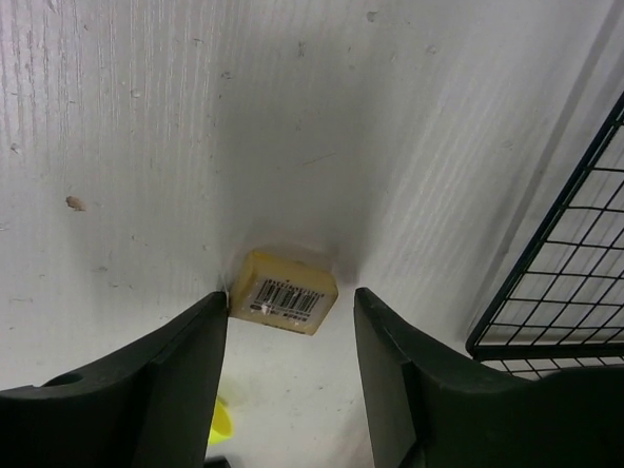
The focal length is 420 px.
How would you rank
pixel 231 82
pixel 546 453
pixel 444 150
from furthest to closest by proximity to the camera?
pixel 444 150 → pixel 231 82 → pixel 546 453

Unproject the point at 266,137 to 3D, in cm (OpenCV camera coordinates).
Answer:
(-1.3, -2.8, 12.1)

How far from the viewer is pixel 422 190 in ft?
0.46

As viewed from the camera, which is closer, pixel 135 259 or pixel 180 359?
pixel 180 359

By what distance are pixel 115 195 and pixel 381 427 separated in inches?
3.81

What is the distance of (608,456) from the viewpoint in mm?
30

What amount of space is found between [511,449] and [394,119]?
0.10 m

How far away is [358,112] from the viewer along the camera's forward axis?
0.398 ft

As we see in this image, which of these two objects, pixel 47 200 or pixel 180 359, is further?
pixel 47 200

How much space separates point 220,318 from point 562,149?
0.412 feet

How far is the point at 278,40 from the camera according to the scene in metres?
0.11

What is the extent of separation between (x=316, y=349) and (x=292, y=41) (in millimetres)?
117

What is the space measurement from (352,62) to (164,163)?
0.06 metres

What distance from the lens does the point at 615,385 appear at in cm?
3.3

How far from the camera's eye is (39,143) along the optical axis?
0.11 m

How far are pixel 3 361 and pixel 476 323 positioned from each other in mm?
188

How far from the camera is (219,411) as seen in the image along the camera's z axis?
0.18 metres

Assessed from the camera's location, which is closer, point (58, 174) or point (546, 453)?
point (546, 453)

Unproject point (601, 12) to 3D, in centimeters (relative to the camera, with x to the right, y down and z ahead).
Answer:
(8.0, -6.2, 11.8)

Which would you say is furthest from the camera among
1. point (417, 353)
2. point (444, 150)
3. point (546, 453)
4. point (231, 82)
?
point (444, 150)

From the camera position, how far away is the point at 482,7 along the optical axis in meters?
0.11

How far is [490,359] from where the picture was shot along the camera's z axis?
184mm

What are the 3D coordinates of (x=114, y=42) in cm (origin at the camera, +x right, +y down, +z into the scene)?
(-4.8, -4.7, 10.1)
